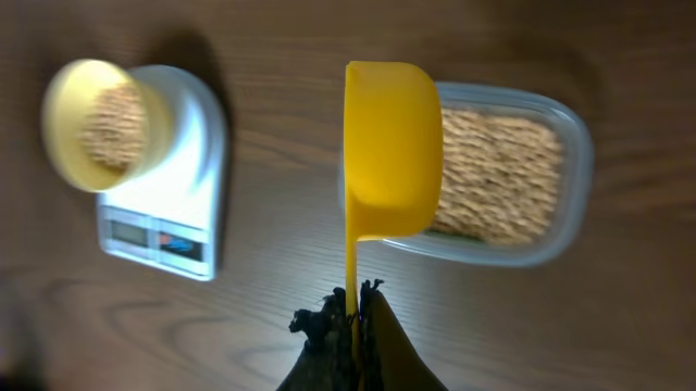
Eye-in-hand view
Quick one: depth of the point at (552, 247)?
23.0cm
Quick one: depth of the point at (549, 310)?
30.2cm
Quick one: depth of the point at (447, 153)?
27.0cm
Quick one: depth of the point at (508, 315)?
31.2cm
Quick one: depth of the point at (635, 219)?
27.7cm
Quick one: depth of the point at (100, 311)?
45.4cm
